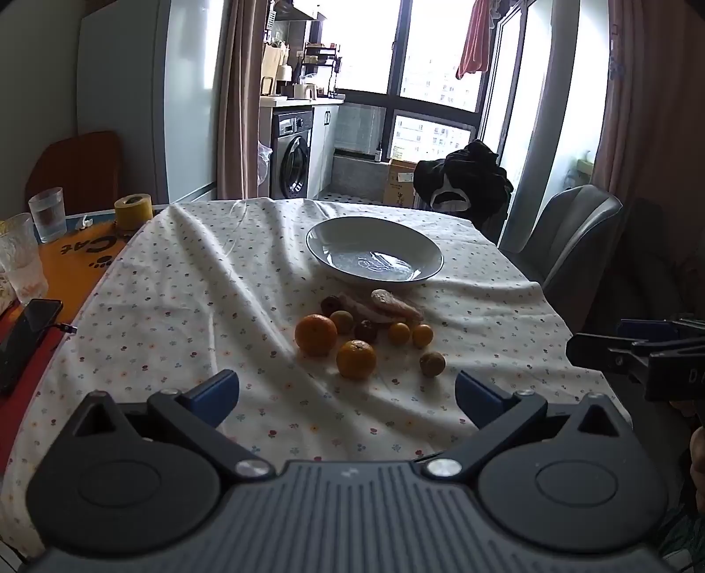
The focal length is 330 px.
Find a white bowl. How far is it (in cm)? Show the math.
Pixel: (363, 249)
Edge pixels: (306, 243), (442, 258)
Apparent span = √((442 - 306)² + (258 - 243)²) = 137 px
Actual span ≈ 20.7 cm
Distance from the camera = focal length · actual span / apparent span = 330 · 20.7 / 137 = 49.9 cm
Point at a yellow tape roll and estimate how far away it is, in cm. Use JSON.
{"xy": [133, 210], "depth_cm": 51.6}
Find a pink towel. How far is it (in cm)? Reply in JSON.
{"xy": [476, 52], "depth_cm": 158.5}
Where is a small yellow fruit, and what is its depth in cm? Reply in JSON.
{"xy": [397, 333], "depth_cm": 36.0}
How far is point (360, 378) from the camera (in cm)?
31.7
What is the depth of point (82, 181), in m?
0.82
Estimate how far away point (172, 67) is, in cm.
76.6
